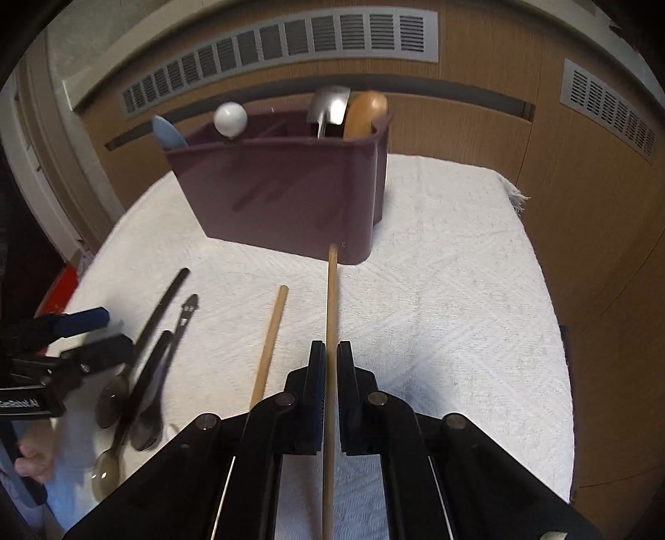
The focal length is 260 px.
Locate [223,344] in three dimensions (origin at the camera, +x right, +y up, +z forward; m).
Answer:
(-0.077, -0.045, 0.170)

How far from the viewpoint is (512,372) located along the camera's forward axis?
13.4 cm

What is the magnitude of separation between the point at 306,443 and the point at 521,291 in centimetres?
20.3

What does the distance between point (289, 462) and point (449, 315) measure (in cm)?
14.2

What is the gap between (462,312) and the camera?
0.551 ft

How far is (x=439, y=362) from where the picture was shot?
0.148 m

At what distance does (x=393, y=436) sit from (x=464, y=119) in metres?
0.377

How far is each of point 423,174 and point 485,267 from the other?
0.526ft

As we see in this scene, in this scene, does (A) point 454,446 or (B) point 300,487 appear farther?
(B) point 300,487

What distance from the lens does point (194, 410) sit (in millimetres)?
139

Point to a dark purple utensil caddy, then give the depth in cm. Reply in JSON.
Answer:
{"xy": [287, 195], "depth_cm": 16.8}

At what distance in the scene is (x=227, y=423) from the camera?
0.071 meters

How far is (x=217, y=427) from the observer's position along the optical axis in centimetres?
6.4

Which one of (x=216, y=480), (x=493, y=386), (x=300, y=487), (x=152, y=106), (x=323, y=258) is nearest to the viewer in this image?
(x=216, y=480)

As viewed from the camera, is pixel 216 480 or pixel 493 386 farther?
pixel 493 386

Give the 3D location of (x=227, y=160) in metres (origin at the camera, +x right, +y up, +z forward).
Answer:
(-0.074, 0.086, 0.157)

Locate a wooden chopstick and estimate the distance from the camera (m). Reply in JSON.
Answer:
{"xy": [331, 299], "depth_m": 0.168}

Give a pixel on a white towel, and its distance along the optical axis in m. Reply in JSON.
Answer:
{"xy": [457, 290], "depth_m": 0.180}

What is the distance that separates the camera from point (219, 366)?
15.9 centimetres

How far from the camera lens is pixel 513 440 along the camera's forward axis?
10.5cm
